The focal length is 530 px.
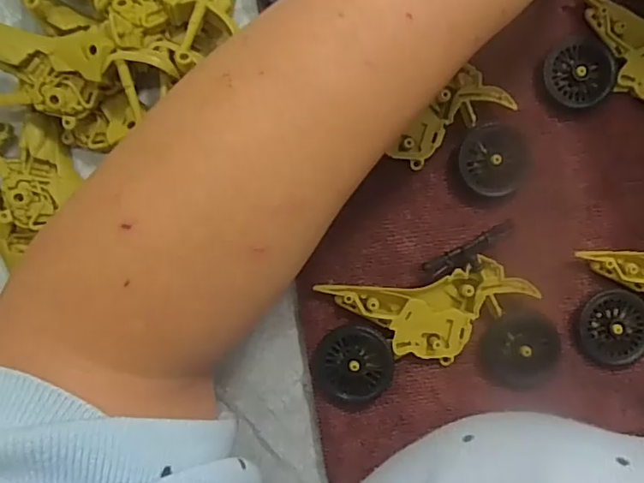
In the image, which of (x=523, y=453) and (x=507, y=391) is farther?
(x=507, y=391)

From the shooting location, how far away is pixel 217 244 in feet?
0.51

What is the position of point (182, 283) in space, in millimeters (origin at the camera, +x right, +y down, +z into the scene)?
(-40, 12, 155)

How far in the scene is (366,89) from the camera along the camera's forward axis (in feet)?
0.54

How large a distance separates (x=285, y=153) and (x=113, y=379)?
0.08 metres

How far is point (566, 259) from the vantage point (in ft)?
0.90

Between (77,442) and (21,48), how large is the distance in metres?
0.19

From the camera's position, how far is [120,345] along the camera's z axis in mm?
151

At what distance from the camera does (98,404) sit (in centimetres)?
14.9

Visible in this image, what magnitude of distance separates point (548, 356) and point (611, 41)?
0.16 metres

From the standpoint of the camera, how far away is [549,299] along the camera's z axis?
275mm

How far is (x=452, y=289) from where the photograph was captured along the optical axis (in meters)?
0.27

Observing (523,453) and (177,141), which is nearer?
(177,141)

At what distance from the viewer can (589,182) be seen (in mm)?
276

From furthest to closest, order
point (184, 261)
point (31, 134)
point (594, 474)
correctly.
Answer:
1. point (31, 134)
2. point (594, 474)
3. point (184, 261)

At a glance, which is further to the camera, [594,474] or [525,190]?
[525,190]

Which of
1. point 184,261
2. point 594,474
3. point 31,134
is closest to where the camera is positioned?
point 184,261

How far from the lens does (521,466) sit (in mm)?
208

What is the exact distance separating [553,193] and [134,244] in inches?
8.44

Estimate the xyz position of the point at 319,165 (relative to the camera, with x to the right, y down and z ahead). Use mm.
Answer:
(-1, -24, 165)

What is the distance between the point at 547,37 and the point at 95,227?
0.24 metres

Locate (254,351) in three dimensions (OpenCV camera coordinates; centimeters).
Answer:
(-3.4, 5.6, 27.2)

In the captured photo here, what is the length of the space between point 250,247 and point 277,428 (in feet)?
0.48
